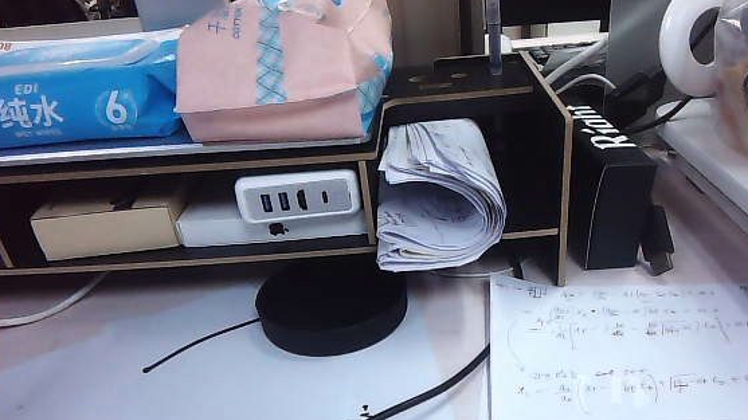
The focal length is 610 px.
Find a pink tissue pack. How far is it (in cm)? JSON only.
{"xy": [288, 63], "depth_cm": 35.4}
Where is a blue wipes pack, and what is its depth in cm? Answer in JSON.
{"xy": [109, 86], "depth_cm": 36.7}
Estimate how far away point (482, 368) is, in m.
0.354
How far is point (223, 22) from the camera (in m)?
0.368
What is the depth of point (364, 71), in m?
0.372
